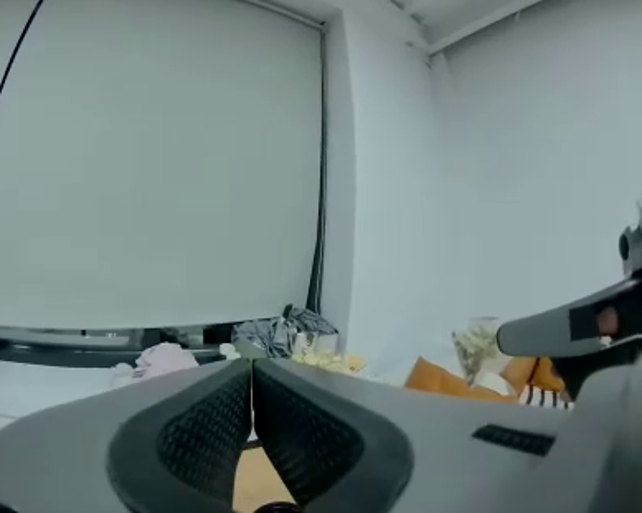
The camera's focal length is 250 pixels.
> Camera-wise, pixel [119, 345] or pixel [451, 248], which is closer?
pixel [119, 345]
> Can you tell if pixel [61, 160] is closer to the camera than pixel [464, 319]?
yes
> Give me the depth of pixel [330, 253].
131.1 centimetres
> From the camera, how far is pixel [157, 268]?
84.8 centimetres
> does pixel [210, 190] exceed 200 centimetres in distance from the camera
no
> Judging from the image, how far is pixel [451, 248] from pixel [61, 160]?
225.5 centimetres
